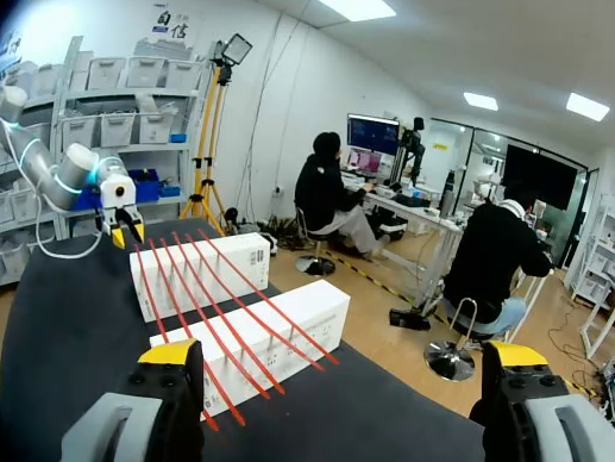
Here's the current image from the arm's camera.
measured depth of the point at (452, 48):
2.02 meters.
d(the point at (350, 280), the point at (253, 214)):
1.50 meters.
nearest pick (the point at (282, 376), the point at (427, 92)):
The point at (282, 376).
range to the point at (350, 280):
2.16 meters.
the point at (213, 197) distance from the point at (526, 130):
6.00 meters.
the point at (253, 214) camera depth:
3.05 meters.
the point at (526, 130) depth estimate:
3.52 meters.
